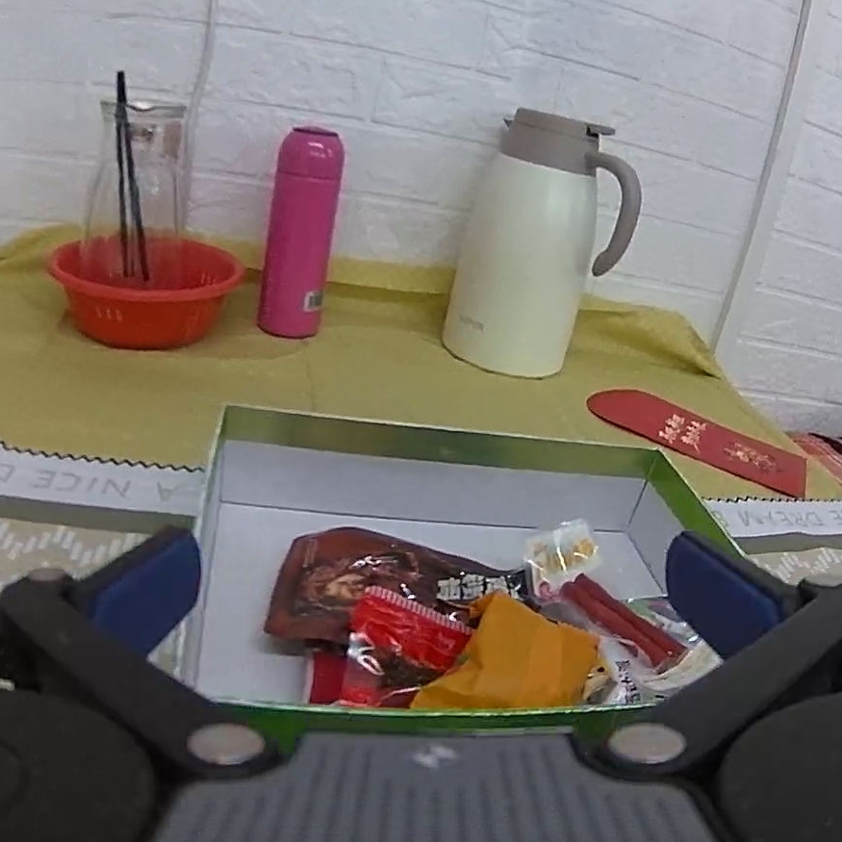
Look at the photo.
- What does the pink bottle measure across? Tell me briefly.
- The pink bottle: about 6.1 cm.
- how far away is the pink bottle from the camera in this shot
Tell me briefly.
- Depth: 63.8 cm.
- From end to end, how long is the pink bottle? Tell me briefly.
- Looks like 20.1 cm.
- Check which of the white jug and the red bowl is farther from the camera. Tell me briefly.
- The white jug, I'd say.
- How far is the red bowl seen at (141, 318) to the pink bottle seen at (308, 183)? Tell me briefly.
- Estimated: 19.5 cm.
